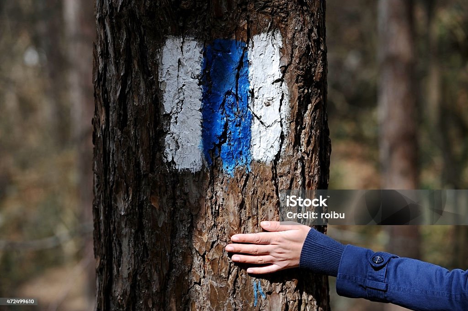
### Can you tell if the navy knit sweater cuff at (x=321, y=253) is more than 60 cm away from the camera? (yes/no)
yes

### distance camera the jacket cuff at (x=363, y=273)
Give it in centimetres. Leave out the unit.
113.0

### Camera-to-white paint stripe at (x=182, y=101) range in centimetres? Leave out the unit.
112.0

